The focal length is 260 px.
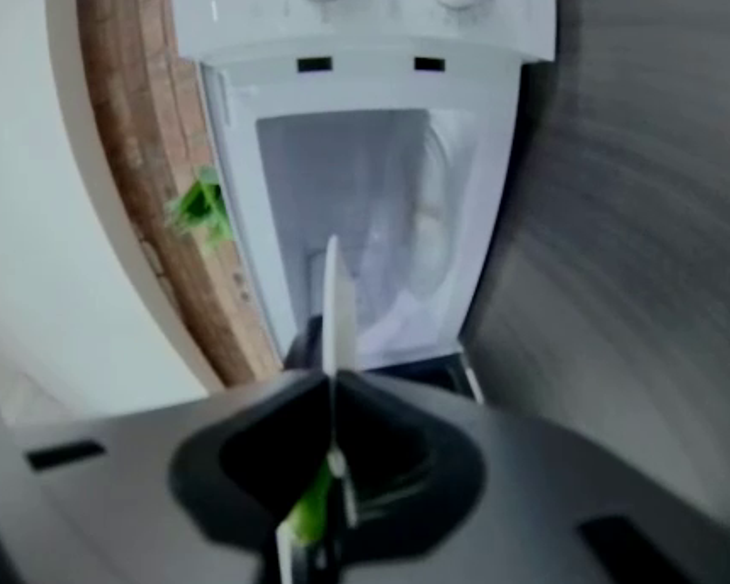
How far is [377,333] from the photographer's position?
367 mm

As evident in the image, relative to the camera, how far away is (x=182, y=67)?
303 mm

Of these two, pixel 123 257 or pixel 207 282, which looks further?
pixel 207 282

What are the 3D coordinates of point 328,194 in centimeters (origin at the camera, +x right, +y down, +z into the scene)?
(-6.5, -17.7, 43.6)

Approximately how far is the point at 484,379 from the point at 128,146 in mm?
808

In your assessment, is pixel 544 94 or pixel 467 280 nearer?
pixel 544 94

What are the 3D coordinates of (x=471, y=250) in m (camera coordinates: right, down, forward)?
(0.108, -0.040, 0.250)

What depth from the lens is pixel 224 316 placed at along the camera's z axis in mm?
763

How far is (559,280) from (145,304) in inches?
31.36

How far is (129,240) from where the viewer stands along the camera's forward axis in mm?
456

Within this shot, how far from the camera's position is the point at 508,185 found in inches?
8.70

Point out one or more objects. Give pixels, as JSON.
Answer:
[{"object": "stem", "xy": [316, 498]}, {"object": "plate", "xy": [331, 306]}]

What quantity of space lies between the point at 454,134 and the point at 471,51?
0.085 meters

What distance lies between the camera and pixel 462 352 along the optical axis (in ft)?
1.133

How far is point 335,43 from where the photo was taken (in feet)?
0.338

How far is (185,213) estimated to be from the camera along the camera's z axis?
233 mm

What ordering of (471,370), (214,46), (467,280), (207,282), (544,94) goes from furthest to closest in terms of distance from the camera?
1. (207,282)
2. (471,370)
3. (467,280)
4. (544,94)
5. (214,46)

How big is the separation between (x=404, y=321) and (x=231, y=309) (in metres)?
0.604
